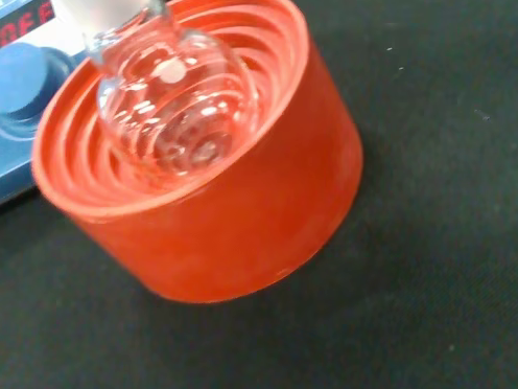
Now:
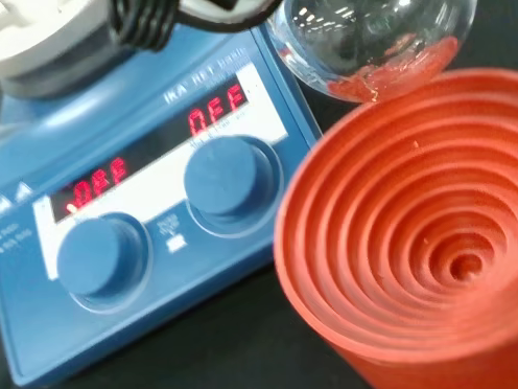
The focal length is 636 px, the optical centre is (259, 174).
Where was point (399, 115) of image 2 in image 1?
hidden
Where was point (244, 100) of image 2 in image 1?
[53, 16]
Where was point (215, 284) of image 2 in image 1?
[9, 186]
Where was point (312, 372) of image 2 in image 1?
[86, 262]
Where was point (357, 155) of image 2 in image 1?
hidden
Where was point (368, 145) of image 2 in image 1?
hidden
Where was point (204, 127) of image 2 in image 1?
[13, 38]
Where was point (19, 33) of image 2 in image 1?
out of view
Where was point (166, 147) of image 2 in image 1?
out of view
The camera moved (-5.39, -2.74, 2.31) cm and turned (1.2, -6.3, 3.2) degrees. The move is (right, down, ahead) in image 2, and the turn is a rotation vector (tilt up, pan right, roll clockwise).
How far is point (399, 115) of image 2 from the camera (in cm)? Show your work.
In image 1: hidden, so can't triangulate
Estimated depth ≈ 20.4 cm
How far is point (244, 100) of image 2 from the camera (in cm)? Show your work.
In image 1: (53, 16)
Lens distortion: small
With the camera's turn undone = (53, 16) rotated by (-1.2, 6.3, -3.2) degrees = (121, 44)
Shift in x = 121 - 244 = -123 px
Pixels from centre = 121 - 259 = -138 px
Depth = (focal length × move right - pixels from centre × move ahead) / shift = (636 × (-5.39) - (-138) × 2.31) / (-123) = (-3428.04 - (-318.78)) / (-123) = -3109.26 / (-123) = 25.3 cm
